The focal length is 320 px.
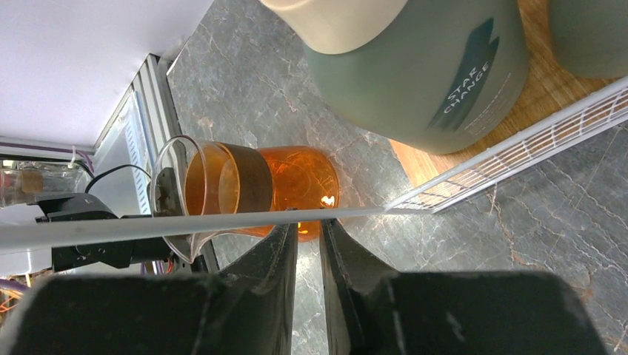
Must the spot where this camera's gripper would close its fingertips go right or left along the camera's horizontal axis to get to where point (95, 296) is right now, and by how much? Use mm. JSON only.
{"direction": "left", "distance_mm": 20}

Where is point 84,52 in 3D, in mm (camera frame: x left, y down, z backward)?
(356, -197, -493)

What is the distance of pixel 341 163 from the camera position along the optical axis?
0.282 metres

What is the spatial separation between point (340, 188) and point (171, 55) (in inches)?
15.86

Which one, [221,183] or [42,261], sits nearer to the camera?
[221,183]

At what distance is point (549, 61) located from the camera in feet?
0.626

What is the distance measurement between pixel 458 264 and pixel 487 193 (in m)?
0.052

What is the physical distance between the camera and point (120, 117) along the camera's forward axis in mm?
590

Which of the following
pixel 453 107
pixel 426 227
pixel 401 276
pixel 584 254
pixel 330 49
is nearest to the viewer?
pixel 401 276

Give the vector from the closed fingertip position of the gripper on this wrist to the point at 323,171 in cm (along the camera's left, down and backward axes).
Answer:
(-1.1, -2.3, -13.3)

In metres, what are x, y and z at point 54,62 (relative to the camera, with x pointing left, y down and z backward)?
(0.398, -0.179, -0.487)

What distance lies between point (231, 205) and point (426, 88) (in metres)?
0.134

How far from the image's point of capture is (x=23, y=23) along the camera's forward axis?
1.393ft

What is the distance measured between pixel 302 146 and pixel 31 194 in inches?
24.64

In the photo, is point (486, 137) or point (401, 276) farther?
point (486, 137)

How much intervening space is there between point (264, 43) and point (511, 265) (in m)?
0.315

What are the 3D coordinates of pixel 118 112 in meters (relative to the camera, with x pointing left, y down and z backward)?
(0.368, -0.125, -0.602)

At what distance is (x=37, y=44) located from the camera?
1.494ft

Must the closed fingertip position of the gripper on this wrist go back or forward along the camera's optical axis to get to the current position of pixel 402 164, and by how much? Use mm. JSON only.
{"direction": "forward", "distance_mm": 91}

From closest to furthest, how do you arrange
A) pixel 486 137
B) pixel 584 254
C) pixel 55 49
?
1. pixel 584 254
2. pixel 486 137
3. pixel 55 49

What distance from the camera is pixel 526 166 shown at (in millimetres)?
195

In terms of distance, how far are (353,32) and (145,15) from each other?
1.689 feet

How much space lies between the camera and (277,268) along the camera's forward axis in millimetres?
81

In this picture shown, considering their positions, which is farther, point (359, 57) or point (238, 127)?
point (238, 127)

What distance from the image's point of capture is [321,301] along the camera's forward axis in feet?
0.941

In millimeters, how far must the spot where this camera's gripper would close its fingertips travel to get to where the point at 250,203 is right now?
73

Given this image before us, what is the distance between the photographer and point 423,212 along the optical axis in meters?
0.229
